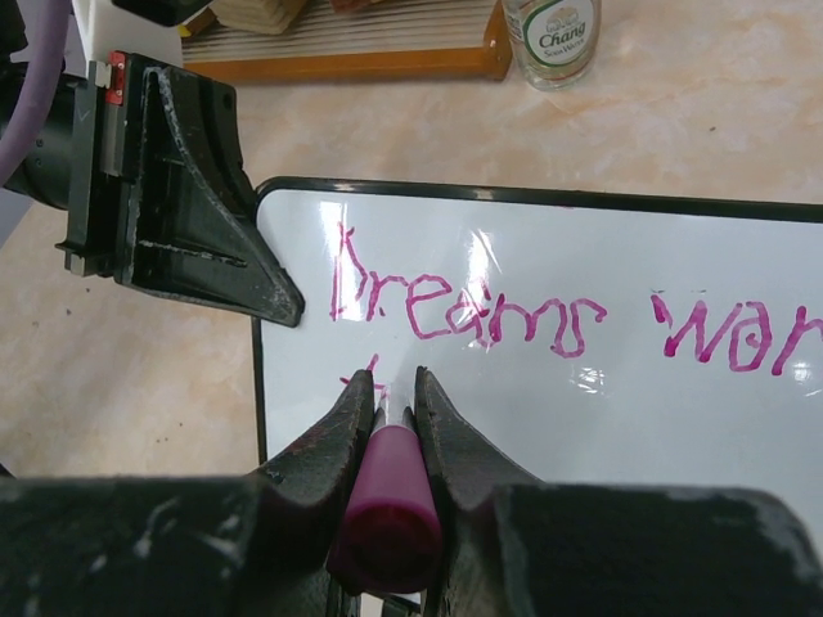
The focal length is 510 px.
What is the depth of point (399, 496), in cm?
7.1
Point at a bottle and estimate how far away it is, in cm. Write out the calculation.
Pixel: (553, 32)
Edges: (512, 45), (596, 45)
Apparent size = 596 − 512 = 84 px
Actual size ≈ 5.9 cm
Distance from the camera = focal length × actual size ÷ apparent size = 510 × 5.9 ÷ 84 = 35.8 cm
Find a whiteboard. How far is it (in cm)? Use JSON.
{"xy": [619, 346], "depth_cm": 18.5}
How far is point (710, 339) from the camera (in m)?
0.172
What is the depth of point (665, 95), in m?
0.354
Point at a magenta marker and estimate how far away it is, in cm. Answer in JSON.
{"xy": [387, 546], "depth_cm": 7.4}
